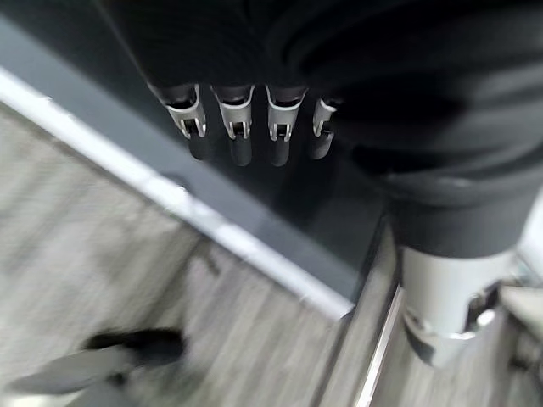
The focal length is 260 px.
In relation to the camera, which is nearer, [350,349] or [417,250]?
[417,250]

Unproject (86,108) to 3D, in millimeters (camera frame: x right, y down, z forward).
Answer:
(-309, -178, 429)

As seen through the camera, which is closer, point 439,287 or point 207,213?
point 439,287

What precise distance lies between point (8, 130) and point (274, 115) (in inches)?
25.24

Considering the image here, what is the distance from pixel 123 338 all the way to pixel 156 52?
0.595 metres

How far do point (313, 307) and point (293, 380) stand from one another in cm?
17.7

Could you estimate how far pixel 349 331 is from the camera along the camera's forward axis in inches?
28.74

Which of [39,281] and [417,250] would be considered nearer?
[417,250]

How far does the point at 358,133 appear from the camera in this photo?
59 mm

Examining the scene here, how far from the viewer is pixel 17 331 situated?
460 millimetres

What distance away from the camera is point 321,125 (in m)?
0.137

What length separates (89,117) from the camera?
1.409 ft

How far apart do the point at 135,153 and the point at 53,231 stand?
0.787ft

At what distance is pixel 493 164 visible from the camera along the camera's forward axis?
0.045 meters

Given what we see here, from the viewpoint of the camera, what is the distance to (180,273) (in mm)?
584

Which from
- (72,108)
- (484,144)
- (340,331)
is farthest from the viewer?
(340,331)

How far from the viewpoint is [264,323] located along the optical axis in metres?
0.639

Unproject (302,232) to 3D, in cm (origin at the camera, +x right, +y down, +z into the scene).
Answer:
(5.2, 3.0, 54.7)

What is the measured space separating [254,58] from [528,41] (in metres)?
0.056

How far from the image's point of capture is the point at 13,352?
453mm

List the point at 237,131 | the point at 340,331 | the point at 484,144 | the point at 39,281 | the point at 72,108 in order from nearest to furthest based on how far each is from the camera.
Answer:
the point at 484,144, the point at 237,131, the point at 72,108, the point at 39,281, the point at 340,331

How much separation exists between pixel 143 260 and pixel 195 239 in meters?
0.114

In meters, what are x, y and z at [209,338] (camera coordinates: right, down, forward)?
(-0.149, 0.266, 0.585)
